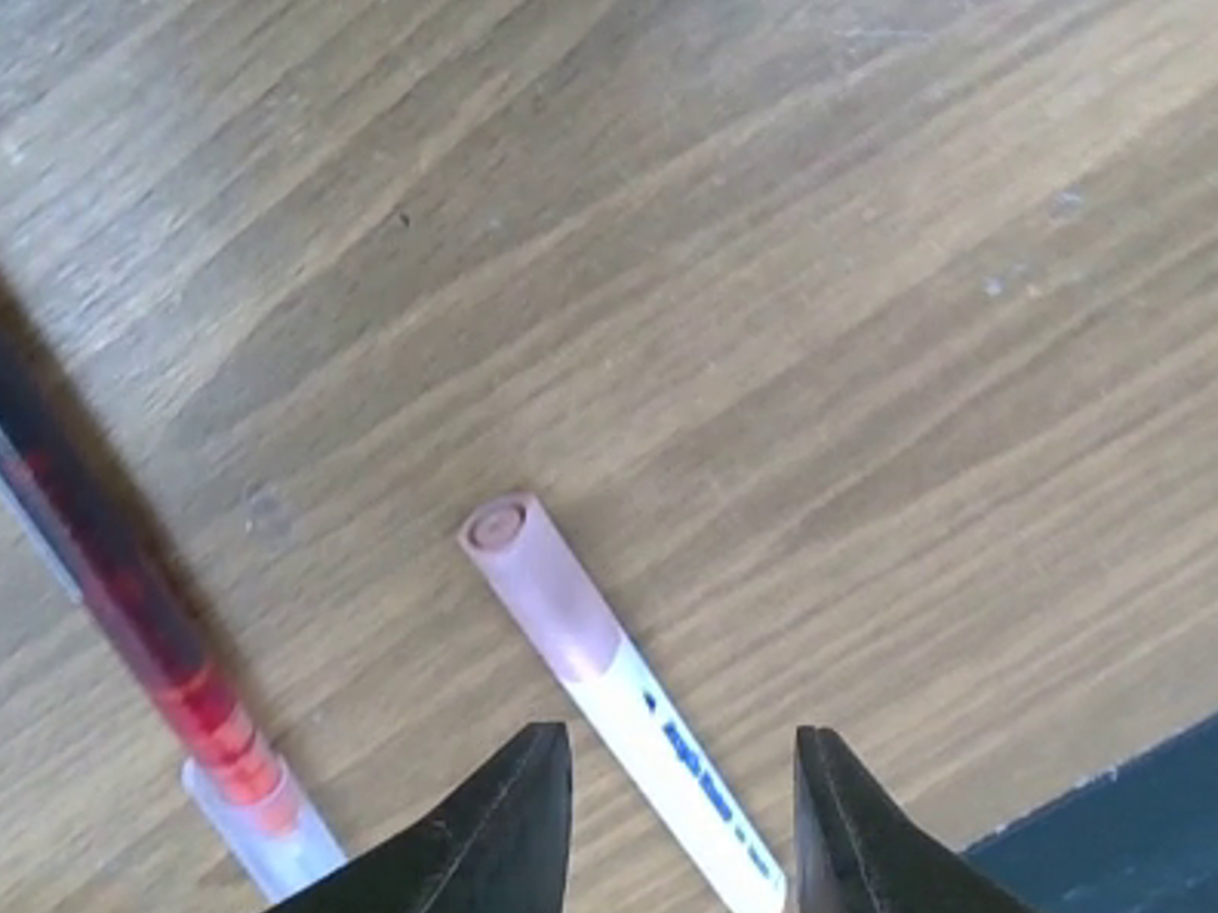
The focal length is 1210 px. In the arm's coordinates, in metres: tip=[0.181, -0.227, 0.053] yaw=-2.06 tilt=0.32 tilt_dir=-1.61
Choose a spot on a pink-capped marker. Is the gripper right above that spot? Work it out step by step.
Pink-capped marker: pixel (561, 613)
Spot straight below the gripper: (605, 542)
Error right in the picture ≈ -0.009 m
Error up in the picture ≈ -0.002 m
Picture right, in the arm's axes = (cos(yaw), sin(yaw)) = (cos(-2.06), sin(-2.06)) = (-0.470, -0.883)
Picture up, in the arm's axes = (-sin(yaw), cos(yaw)) = (0.883, -0.470)
Move = error right · picture right + error up · picture up = -0.009 · (-0.470, -0.883) + (-0.002) · (0.883, -0.470) = (0.002, 0.009) m
Target = tip + move = (0.181, -0.227) + (0.002, 0.009) = (0.183, -0.218) m
Distance to move = √(0.002² + 0.009²) = 0.009 m
Lined up (within 0.02 m)? 0.009 < 0.02, so yes
